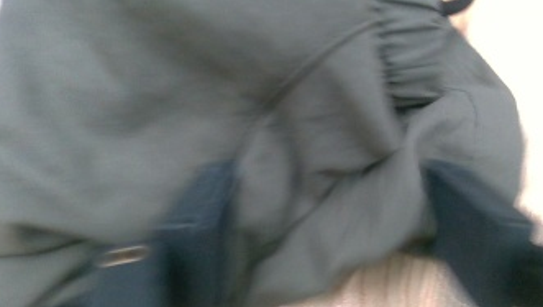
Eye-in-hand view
20 cm — is point <323, 114> closer than that to the camera? Yes or no? -> Yes
7 cm — is point <410, 279> closer than that to the camera? Yes or no? -> No
20 cm — is point <455, 130> closer than that to the camera? Yes or no? -> Yes
10 cm — is point <476, 10> closer than that to the camera? Yes or no? -> No
22 cm — is point <74, 48> closer than that to the camera? Yes or no? -> Yes
6 cm — is point <458, 91> closer than that to the camera? Yes or no? -> No
Depth to point <532, 15>, please. No need to be exact. -> 16 cm
